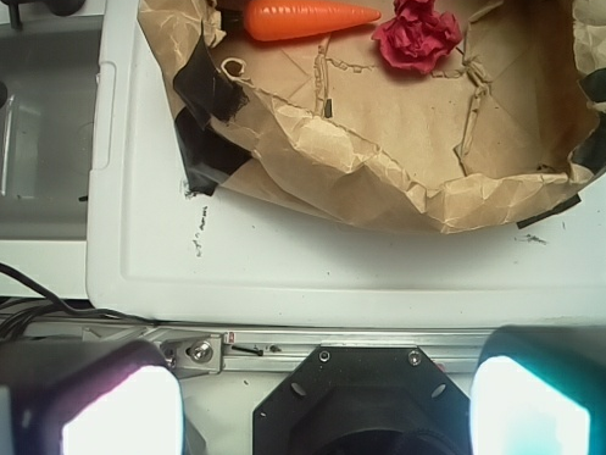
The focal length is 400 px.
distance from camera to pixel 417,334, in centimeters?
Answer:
27.1 cm
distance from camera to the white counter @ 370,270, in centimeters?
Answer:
27.3 cm
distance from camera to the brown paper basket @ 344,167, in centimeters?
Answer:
17.8 cm
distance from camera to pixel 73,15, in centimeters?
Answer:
30.1 cm
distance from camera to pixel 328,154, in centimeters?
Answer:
17.9 cm
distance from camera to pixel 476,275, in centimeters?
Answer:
27.1 cm
